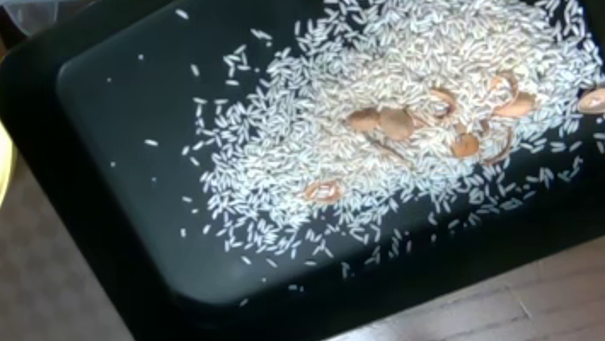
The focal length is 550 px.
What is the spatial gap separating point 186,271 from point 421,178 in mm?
138

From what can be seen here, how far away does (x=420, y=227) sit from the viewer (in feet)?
0.946

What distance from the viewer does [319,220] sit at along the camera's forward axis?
292 millimetres

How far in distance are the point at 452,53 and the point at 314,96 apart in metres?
0.068

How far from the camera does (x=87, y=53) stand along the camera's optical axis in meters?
0.280

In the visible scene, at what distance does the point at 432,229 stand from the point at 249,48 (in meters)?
0.130

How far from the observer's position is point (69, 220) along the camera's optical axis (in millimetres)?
263

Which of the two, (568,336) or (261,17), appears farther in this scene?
(568,336)

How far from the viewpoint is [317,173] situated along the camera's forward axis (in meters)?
0.282

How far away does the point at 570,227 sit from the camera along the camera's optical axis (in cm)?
26.3

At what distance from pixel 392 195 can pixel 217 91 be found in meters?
0.103

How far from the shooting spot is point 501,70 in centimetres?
26.1

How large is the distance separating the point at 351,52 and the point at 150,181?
0.125 m

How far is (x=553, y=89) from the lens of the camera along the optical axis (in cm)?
26.3

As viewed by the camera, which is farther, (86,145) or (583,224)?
(86,145)

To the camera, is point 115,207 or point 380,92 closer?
point 380,92

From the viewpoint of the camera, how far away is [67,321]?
0.320 metres

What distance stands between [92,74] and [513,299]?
0.824 ft

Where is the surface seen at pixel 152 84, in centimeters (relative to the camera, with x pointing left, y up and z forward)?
(7.6, 4.3, 28.1)

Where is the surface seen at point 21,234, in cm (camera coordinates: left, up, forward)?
(16.0, -3.6, 30.8)

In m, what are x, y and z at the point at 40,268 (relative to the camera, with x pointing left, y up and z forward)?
(0.152, -0.057, 0.313)
